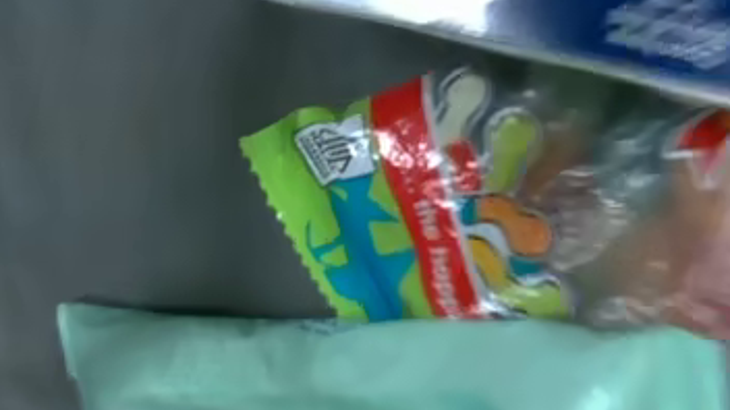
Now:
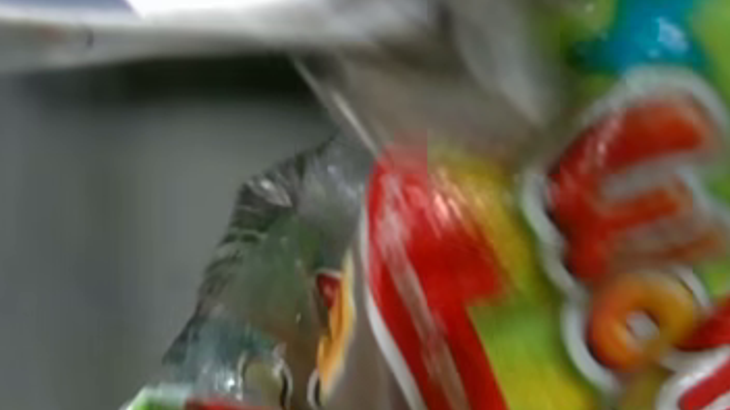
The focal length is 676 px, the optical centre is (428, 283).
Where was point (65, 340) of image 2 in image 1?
[167, 272]
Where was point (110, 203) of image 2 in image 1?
[242, 118]
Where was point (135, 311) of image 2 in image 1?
[261, 247]
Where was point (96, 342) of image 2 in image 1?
[207, 278]
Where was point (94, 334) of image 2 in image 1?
[205, 268]
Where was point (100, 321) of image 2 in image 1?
[214, 255]
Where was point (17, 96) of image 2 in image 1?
out of view
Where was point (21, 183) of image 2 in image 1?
[123, 83]
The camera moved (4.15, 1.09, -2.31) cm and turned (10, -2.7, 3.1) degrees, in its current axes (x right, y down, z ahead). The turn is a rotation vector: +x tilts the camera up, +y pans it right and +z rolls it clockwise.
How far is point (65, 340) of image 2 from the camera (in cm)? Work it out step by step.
Same point in image 1: (167, 272)
Lens distortion: small
Corrected for the turn = (167, 272) rotated by (-10, 2.7, -3.1) degrees = (203, 403)
Shift in x = 203 - 65 = 138 px
Pixels from centre = 203 - 428 = -225 px
Depth = (focal length × move right - pixels from centre × move ahead) / shift = (676 × 4.15 - (-225) × (-2.31)) / 138 = (2805.4 - 519.75) / 138 = 2285.65 / 138 = 16.6 cm
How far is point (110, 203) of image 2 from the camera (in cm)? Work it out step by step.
Same point in image 1: (242, 118)
Lens distortion: small
Corrected for the turn = (242, 118) rotated by (-10, 2.7, -3.1) degrees = (275, 249)
Shift in x = 275 - 110 = 165 px
Pixels from centre = 275 - 428 = -153 px
Depth = (focal length × move right - pixels from centre × move ahead) / shift = (676 × 4.15 - (-153) × (-2.31)) / 165 = (2805.4 - 353.43) / 165 = 2451.97 / 165 = 14.9 cm
